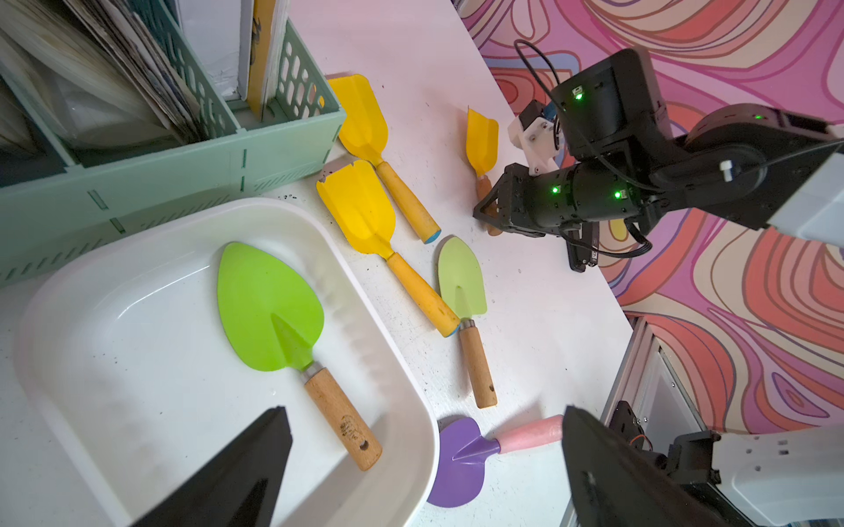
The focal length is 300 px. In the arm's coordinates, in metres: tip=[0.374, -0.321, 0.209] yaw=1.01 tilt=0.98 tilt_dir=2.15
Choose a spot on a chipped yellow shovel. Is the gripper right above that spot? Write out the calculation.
Chipped yellow shovel: pixel (353, 194)
Going straight down, the gripper lands at: (302, 401)
Error right in the picture ~ 0.022 m
Error up in the picture ~ 0.189 m
Picture right, in the arm's axes = (cos(yaw), sin(yaw)) = (cos(1.01), sin(1.01)) = (0.532, 0.847)
Picture up, in the arm's axes = (-sin(yaw), cos(yaw)) = (-0.847, 0.532)
Move = error right * picture right + error up * picture up = 0.022 * (0.532, 0.847) + 0.189 * (-0.847, 0.532) = (-0.148, 0.119) m
Goal = tip + move = (0.374, -0.321) + (-0.148, 0.119) = (0.226, -0.202) m
Distance to move = sqrt((-0.148)**2 + 0.119**2) = 0.190 m
Lined up (within 0.02 m)? 0.190 >= 0.02, so no
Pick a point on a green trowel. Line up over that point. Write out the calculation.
Green trowel: pixel (268, 302)
Going straight down, the gripper lands at: (302, 401)
Error right in the picture ~ -0.039 m
Error up in the picture ~ 0.073 m
Picture right, in the arm's axes = (cos(yaw), sin(yaw)) = (cos(1.01), sin(1.01)) = (0.532, 0.847)
Picture up, in the arm's axes = (-sin(yaw), cos(yaw)) = (-0.847, 0.532)
Move = error right * picture right + error up * picture up = -0.039 * (0.532, 0.847) + 0.073 * (-0.847, 0.532) = (-0.083, 0.006) m
Goal = tip + move = (0.374, -0.321) + (-0.083, 0.006) = (0.291, -0.315) m
Distance to move = sqrt((-0.083)**2 + 0.006**2) = 0.083 m
Lined up already (within 0.02 m)? 0.083 >= 0.02, so no
